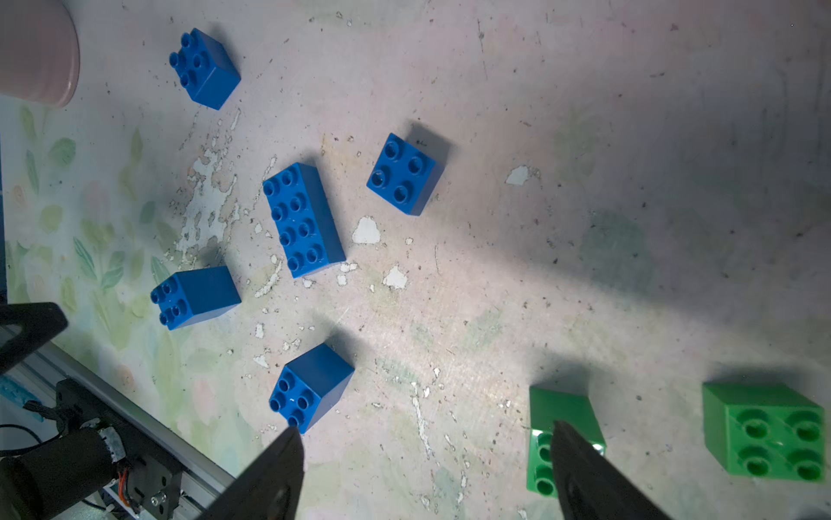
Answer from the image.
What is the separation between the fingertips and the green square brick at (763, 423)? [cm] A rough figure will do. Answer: 15 centimetres
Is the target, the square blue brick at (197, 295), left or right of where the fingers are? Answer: left
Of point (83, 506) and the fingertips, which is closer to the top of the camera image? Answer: the fingertips
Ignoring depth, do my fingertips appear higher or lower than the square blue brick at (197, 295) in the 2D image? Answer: lower
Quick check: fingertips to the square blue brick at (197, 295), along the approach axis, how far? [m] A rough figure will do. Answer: 0.12 metres
